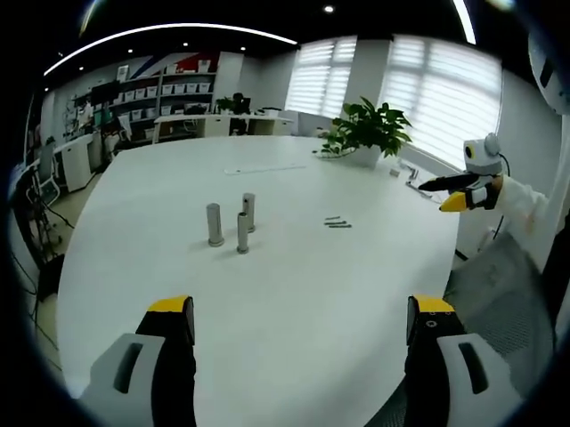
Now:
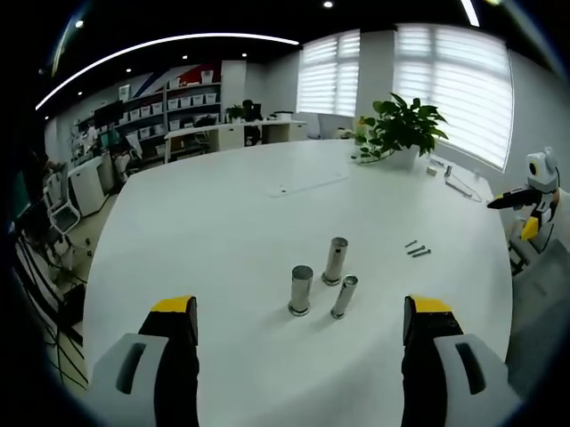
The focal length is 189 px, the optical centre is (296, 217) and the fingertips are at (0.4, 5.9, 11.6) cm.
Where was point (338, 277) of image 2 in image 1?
[252, 226]
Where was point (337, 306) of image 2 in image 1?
[239, 241]
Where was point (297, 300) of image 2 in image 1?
[214, 236]
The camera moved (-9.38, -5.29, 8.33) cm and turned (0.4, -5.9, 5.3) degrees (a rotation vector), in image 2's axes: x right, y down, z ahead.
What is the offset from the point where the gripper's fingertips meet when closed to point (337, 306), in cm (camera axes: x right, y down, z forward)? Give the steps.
Match in image 1: (239, 241)
Lens distortion: too large to triangulate
Depth ≈ 18.3 cm
Right of the camera ≈ 4.4 cm
Down from the camera ≈ 9.5 cm
From the fingertips = (right, down, depth) − fingertips = (4.4, 9.5, 18.3) − (0.4, 5.9, 11.6) = (4.0, 3.6, 6.7) cm
Between the fingers? no
